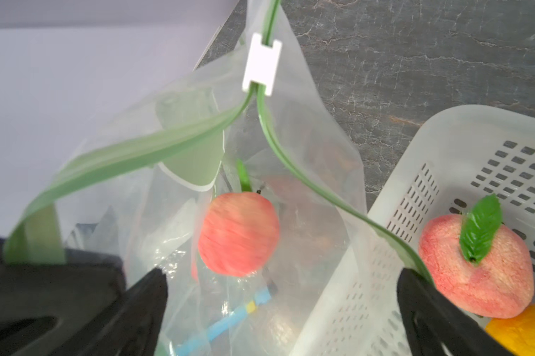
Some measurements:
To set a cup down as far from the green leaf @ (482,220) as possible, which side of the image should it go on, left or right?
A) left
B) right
A

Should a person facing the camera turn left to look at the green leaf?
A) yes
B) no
A

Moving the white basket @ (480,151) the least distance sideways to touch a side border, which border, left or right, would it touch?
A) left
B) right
B

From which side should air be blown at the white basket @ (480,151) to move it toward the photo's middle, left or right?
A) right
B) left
A

